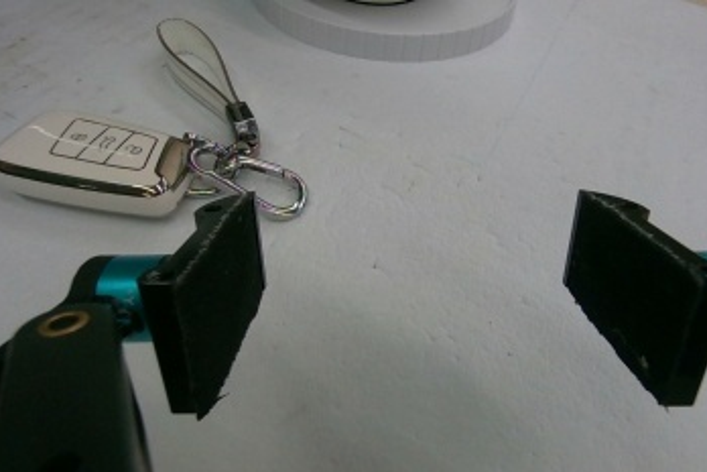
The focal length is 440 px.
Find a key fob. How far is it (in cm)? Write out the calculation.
Location: (80, 159)
Endpoints: (1, 144), (190, 182)
Apparent size = sqrt((190 - 1)^2 + (182 - 144)^2) = 193 px
True size: about 6.4 cm
Distance from the camera = focal length * true size / apparent size = 440 * 6.4 / 193 = 14.6 cm
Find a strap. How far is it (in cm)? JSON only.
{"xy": [187, 43], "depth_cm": 22.6}
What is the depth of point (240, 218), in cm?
9.3
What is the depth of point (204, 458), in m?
0.115
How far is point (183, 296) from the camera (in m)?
0.069
